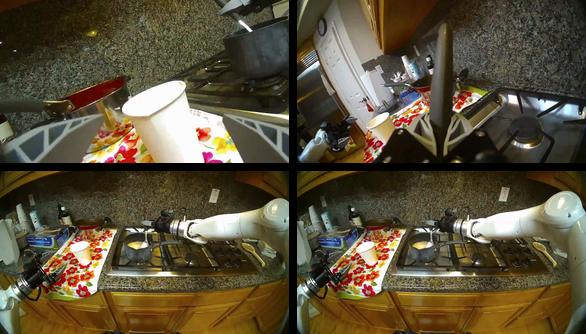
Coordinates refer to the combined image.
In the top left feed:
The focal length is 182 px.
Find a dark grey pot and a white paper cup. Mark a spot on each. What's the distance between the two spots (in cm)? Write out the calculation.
Dark grey pot: at (261, 49), depth ≈ 33.0 cm
White paper cup: at (164, 130), depth ≈ 19.0 cm
Difference across the image ≈ 20.7 cm
Depth difference = 33.0 − 19.0 = 14.0 cm
Distance = √(difference across the image² + depth difference²) = √(20.7² + 14.0²) = 25.0 cm
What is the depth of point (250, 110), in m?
0.30
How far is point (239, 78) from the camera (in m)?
0.45
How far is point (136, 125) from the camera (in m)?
0.20
